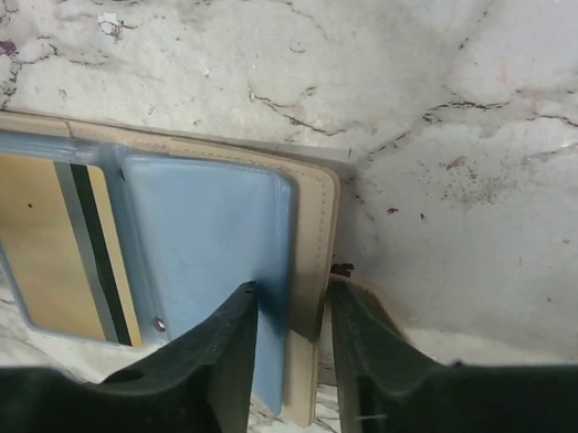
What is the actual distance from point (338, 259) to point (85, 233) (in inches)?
3.75

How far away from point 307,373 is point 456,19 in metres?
0.13

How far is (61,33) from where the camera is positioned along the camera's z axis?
0.14 meters

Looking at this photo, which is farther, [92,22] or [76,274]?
[76,274]

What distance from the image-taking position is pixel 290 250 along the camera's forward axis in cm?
13.6

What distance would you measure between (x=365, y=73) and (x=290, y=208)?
4.3cm

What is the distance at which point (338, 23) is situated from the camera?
0.361ft

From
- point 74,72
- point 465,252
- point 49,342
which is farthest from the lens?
point 49,342

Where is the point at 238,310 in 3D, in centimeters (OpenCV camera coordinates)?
(-1.3, 2.5, 11.5)

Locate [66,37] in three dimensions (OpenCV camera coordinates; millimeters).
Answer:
(-70, -57, 143)

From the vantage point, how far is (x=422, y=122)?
0.371 ft

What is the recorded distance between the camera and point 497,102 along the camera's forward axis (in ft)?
0.34

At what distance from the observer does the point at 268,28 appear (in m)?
0.12

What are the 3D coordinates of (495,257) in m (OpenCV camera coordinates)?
(0.060, 0.012, 0.123)

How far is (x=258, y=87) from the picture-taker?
0.414 ft

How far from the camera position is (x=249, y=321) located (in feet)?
0.38

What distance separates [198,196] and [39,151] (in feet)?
0.20

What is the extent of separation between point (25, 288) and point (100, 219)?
0.218ft

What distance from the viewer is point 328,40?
11.3cm

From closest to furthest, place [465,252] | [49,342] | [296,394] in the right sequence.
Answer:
[465,252]
[296,394]
[49,342]

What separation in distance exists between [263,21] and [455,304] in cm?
10.1

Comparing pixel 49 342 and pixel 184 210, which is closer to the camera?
pixel 184 210

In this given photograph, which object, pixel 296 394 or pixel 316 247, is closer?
pixel 316 247
